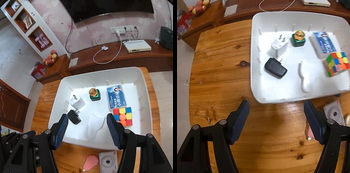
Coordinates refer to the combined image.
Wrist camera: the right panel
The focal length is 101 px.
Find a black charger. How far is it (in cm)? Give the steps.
Pixel: (275, 68)
Opposite edges: (266, 61), (284, 75)
Span in the image = sqrt((284 - 266)**2 + (75 - 61)**2) = 23 px
Real span ~ 5.8 cm
Distance = focal length * real span / span in the image = 101 * 5.8 / 23 = 25.5 cm
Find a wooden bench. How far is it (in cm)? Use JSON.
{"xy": [218, 72], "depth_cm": 27.8}
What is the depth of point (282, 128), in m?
0.24
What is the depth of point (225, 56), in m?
0.29
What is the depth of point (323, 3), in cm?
73.7
